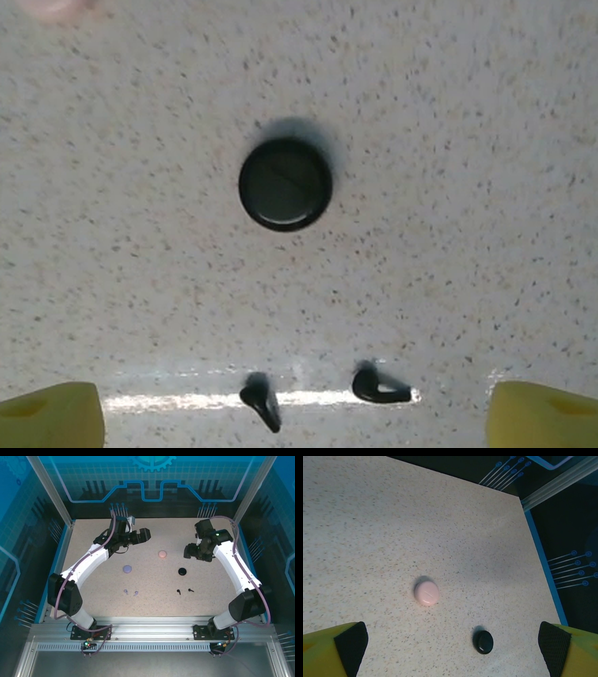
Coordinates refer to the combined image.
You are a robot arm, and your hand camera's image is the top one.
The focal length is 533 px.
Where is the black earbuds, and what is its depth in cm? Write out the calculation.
Pixel: (261, 401)
Edge pixels: (245, 379), (280, 412)
Apparent size = sqrt((280 - 245)**2 + (412 - 379)**2) = 48 px
Real size ~ 2.8 cm
Distance = focal length * real size / apparent size = 533 * 2.8 / 48 = 31.1 cm
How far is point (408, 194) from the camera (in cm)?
27.8
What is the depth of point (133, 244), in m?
0.306
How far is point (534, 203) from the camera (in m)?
0.269
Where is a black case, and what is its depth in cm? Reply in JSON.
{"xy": [285, 183], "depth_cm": 26.8}
